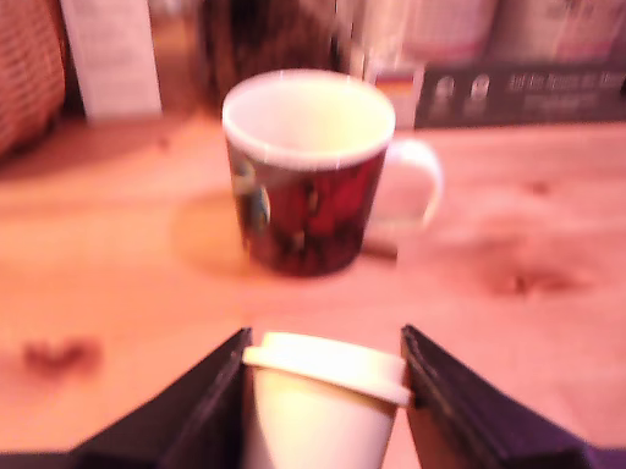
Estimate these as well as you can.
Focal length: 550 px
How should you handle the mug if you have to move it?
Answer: Grip it gently by its handle or around its body and keep it upright, in case there is liquid inside.
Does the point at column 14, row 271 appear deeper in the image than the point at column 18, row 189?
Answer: No
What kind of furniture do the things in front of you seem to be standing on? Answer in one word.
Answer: Table
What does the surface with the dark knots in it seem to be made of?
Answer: It seems to be made of wood.
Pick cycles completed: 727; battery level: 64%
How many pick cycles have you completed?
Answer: I have completed 727 pick cycles.
